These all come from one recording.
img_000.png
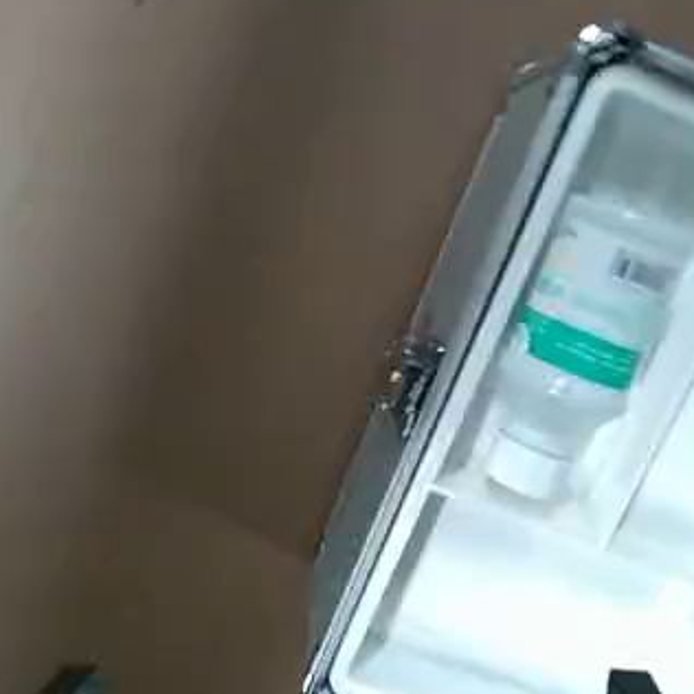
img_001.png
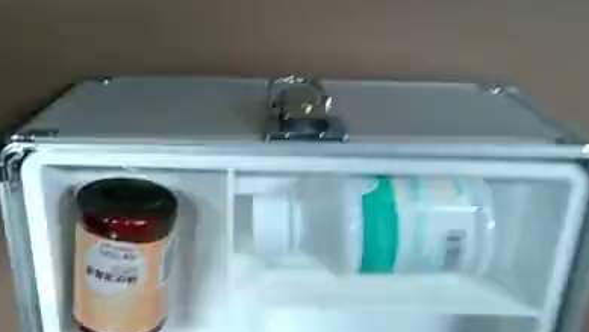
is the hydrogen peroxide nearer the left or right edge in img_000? Right.
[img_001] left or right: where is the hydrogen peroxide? Right.
